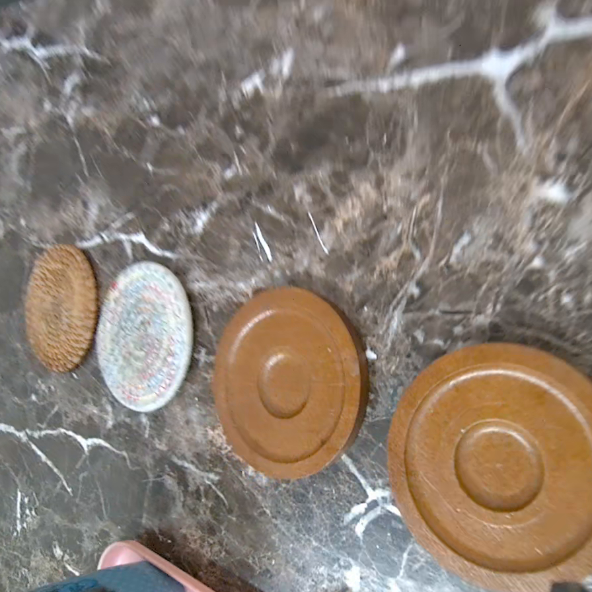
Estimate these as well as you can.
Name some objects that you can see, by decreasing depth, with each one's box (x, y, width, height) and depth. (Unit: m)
- brown wooden coaster: [25, 244, 73, 129]; 0.395 m
- white speckled coaster: [96, 262, 97, 150]; 0.337 m
- brown wooden coaster: [213, 287, 155, 192]; 0.272 m

